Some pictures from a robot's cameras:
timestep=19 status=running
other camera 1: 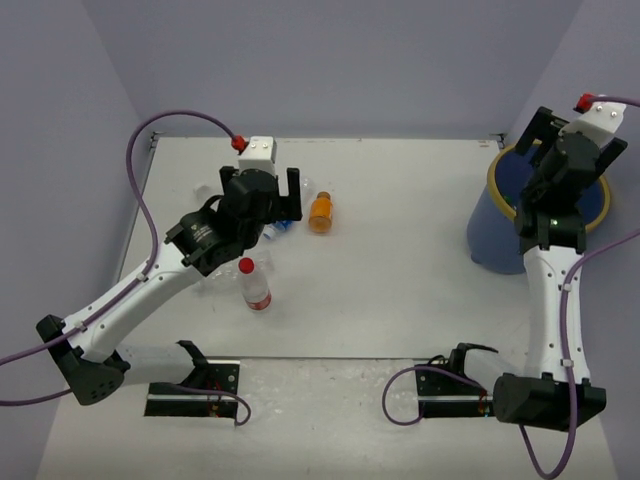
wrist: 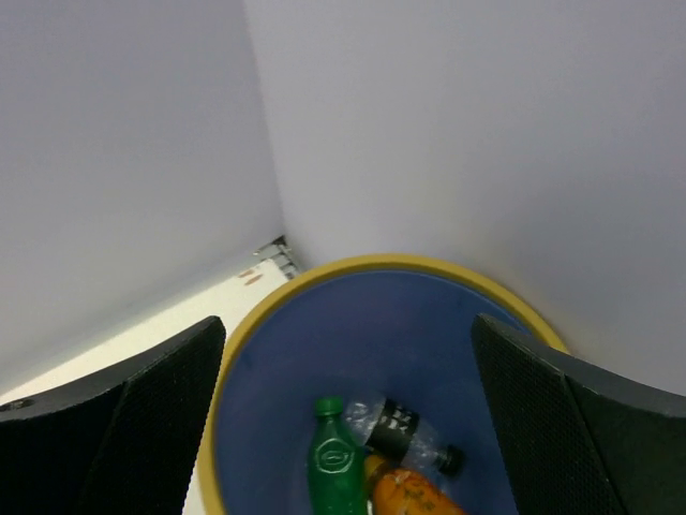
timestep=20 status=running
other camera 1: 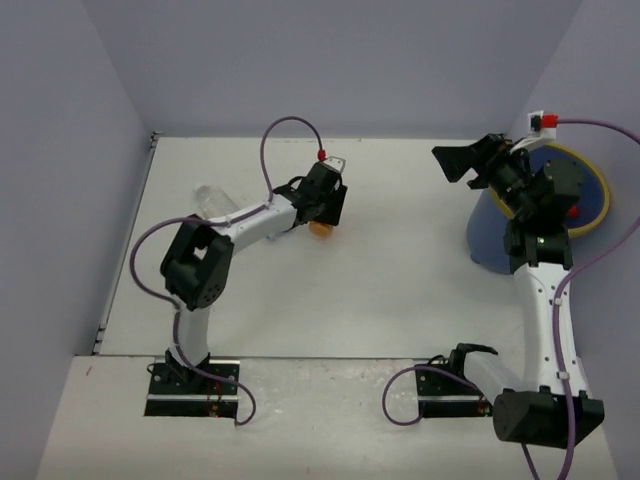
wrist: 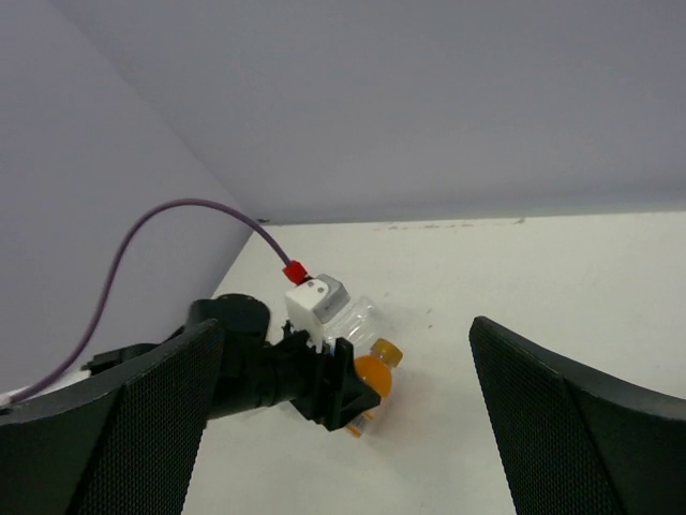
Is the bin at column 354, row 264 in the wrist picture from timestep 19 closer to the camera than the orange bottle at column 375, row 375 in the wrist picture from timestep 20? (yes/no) yes
